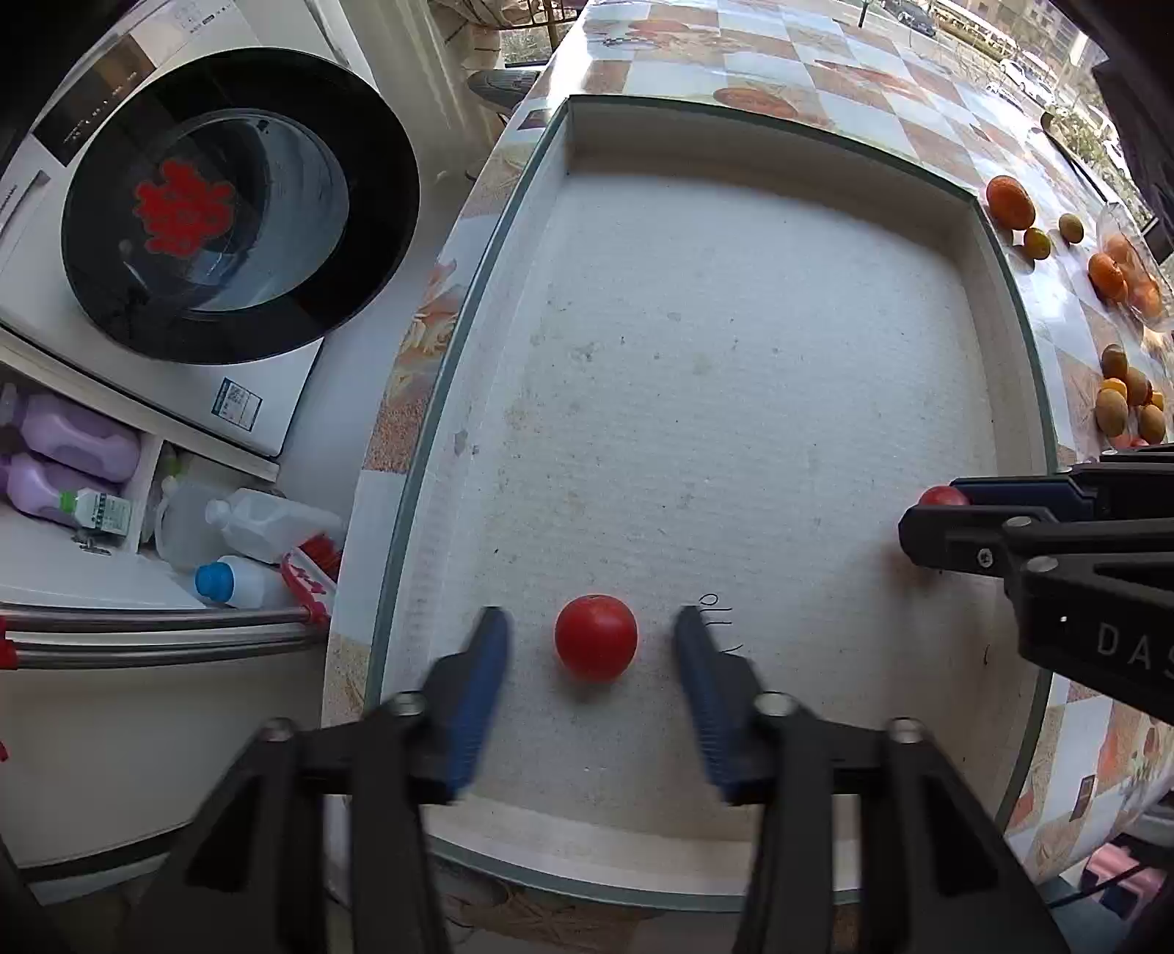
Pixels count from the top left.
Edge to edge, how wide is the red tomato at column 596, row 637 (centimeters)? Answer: 2.2 cm
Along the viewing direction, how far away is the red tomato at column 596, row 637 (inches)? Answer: 4.5 in
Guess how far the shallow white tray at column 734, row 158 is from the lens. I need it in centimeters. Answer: 16.5 cm
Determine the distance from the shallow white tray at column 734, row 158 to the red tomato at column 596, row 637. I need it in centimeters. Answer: 21.9 cm
